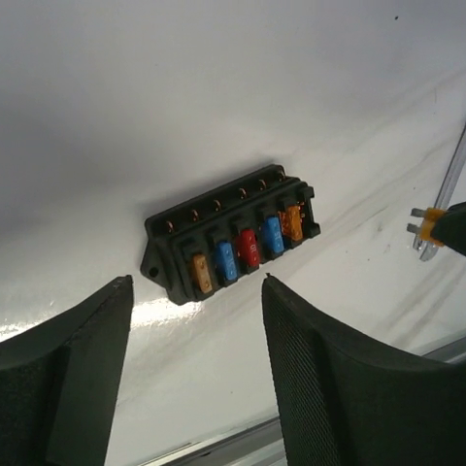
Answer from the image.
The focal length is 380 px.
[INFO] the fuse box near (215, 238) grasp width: 5.0 cm
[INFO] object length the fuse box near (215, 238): 10.8 cm
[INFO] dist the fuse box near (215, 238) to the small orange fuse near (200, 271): 1.8 cm
